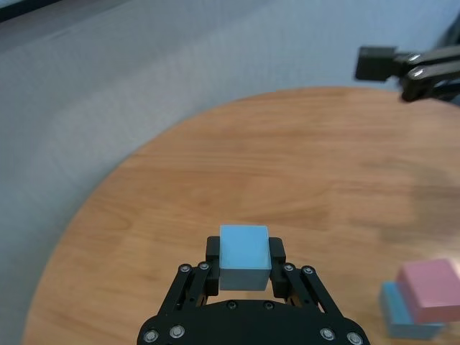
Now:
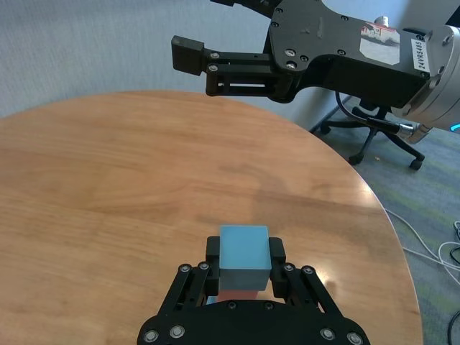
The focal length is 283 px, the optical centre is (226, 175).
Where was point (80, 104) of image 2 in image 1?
[205, 119]
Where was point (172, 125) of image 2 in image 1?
[297, 126]
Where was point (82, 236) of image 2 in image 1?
hidden
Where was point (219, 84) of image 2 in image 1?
[421, 88]
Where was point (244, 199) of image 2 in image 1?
[400, 197]
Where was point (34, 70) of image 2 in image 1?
[167, 96]
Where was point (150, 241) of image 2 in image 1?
[308, 248]
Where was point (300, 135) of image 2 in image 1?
[450, 114]
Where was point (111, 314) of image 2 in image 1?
hidden
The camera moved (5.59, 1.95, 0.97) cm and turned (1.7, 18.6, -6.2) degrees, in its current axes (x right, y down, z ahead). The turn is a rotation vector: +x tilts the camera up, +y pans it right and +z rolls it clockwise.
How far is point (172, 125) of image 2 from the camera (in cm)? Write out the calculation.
Match in image 1: (297, 126)
Lens distortion: small
Corrected for the turn = (297, 126) rotated by (-1.7, -18.6, 6.2) degrees = (208, 139)
Disparity in x = 208 − 172 = 36 px
Pixels from centre = 208 − 226 = -18 px
Depth = (focal length × move right − pixels from centre × move ahead) / disparity = (283 × 5.59 − (-18) × 0.97) / 36 = (1581.97 − (-17.46)) / 36 = 1599.43 / 36 = 44.4 cm
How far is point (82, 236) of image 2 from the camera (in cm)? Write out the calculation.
Match in image 1: hidden, so can't triangulate
Estimated depth ≈ 28.3 cm
